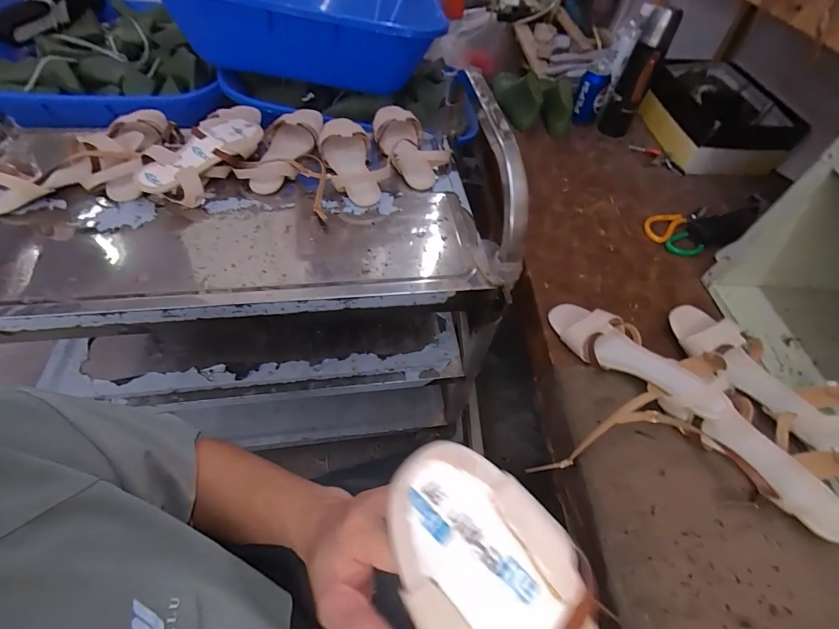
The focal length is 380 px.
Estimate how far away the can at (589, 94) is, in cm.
91.1
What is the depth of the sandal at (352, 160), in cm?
68.4
